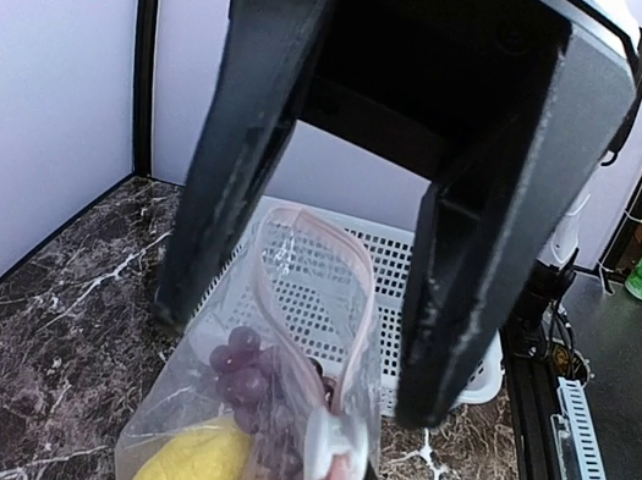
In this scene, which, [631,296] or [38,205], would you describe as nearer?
[38,205]

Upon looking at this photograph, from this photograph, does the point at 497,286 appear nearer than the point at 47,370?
Yes

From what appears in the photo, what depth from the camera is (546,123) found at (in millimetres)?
63

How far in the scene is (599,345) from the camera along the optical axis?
578 millimetres

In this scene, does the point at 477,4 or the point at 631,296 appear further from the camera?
the point at 631,296

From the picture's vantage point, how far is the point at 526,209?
0.205ft

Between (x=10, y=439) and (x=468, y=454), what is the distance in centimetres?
48.3

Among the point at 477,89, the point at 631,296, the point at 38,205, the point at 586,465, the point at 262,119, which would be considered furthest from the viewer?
the point at 631,296

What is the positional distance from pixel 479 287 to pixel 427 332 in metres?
0.02

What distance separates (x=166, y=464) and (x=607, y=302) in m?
0.80

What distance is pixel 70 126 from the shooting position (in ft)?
1.97

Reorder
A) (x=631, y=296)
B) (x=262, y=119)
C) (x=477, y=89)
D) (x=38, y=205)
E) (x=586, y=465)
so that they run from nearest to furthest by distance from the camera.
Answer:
1. (x=262, y=119)
2. (x=477, y=89)
3. (x=586, y=465)
4. (x=38, y=205)
5. (x=631, y=296)

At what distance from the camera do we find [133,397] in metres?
0.40

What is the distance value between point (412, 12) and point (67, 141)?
69.6cm

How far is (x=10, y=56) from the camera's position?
16.65 inches

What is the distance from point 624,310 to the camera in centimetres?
67.1

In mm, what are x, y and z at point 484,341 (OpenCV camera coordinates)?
(26, 16, 61)

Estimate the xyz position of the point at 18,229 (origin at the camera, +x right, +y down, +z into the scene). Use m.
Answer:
(-0.467, -0.016, 0.533)

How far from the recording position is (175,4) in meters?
0.68

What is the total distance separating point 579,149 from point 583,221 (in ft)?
2.74

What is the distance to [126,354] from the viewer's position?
437 mm

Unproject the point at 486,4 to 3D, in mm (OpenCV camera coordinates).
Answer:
(33, -48, 72)
